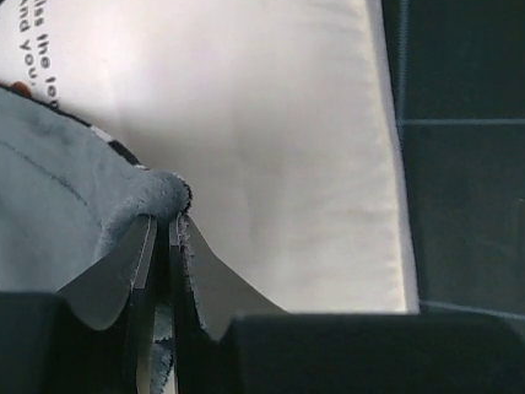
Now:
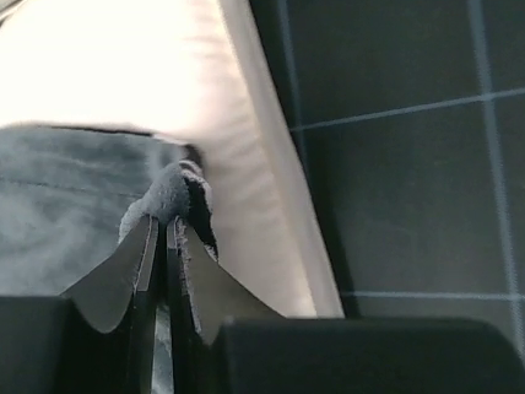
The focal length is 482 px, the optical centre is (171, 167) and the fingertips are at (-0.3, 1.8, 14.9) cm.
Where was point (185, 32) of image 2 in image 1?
out of view
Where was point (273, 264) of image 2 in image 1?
[362, 266]
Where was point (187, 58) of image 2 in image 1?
[308, 28]
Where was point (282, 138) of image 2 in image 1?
[394, 133]
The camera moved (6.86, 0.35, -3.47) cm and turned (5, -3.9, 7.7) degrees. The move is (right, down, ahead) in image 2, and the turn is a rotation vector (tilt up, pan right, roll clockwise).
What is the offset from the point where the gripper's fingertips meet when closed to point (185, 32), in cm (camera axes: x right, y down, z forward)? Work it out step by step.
Same point in image 1: out of view, so can't triangulate
Depth by eye ~ 26.9 cm
Right of the camera = (x - centre x) * depth / focal length = (185 - 171) * 26.9 / 482 = 0.8 cm
Down from the camera = (y - centre y) * depth / focal length = (32 - 167) * 26.9 / 482 = -7.5 cm
Offset = (right, down, depth) - fingertips = (0.8, -7.5, 26.9) - (-0.3, 1.8, 14.9) = (1.1, -9.3, 12.0) cm
Between the fingers? no
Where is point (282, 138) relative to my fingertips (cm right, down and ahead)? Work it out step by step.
Same point in image 1: (394, 133)
Lens distortion: small
Corrected for the turn = (394, 133) rotated by (-5, 3.9, -7.7) degrees = (430, 142)
Parallax in x = 430 - 282 = 148 px
Pixels from centre = 430 - 171 = 259 px
Depth = (focal length * move right - pixels from centre * move ahead) / parallax = (482 * 6.86 - 259 * (-3.47)) / 148 = (3306.52 - (-898.73)) / 148 = 4205.25 / 148 = 28.4 cm
Right of the camera = (x - centre x) * depth / focal length = (282 - 171) * 28.4 / 482 = 6.5 cm
Down from the camera = (y - centre y) * depth / focal length = (138 - 167) * 28.4 / 482 = -1.7 cm
Offset = (right, down, depth) - fingertips = (6.5, -1.7, 28.4) - (-0.3, 1.8, 14.9) = (6.8, -3.5, 13.5) cm
Between the fingers? no
